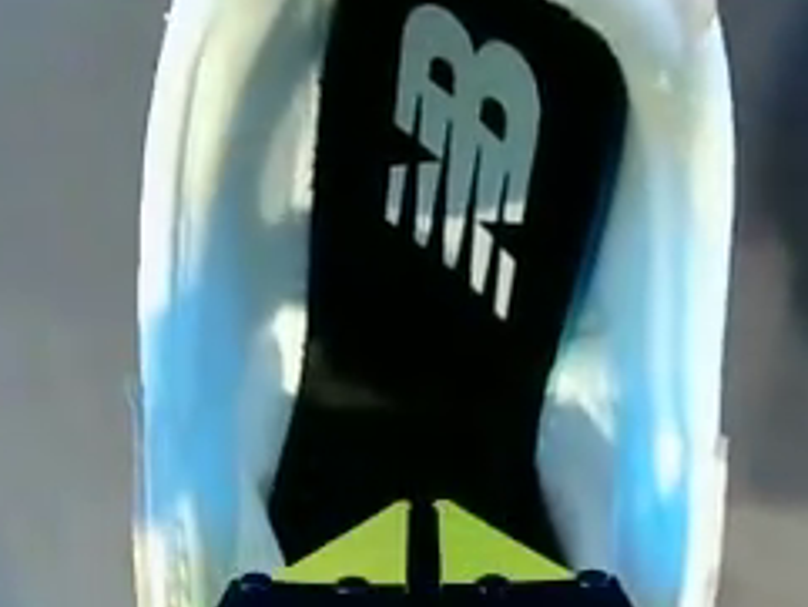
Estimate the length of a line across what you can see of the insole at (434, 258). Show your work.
Actual size ≈ 5.4 cm
Endpoints: (311, 244), (584, 277)
Size in the image = √((584 − 311)² + (277 − 244)²) = 275 px
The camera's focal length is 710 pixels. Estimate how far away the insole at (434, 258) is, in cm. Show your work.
Depth = focal length × actual size ÷ size in the image = 710 × 5.4 ÷ 275 = 13.9 cm
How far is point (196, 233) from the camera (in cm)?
10.2
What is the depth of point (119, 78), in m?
0.177
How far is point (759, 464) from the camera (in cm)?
19.5
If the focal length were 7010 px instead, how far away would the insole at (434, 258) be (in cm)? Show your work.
Depth = focal length × actual size ÷ size in the image = 7010 × 5.4 ÷ 275 = 137.7 cm
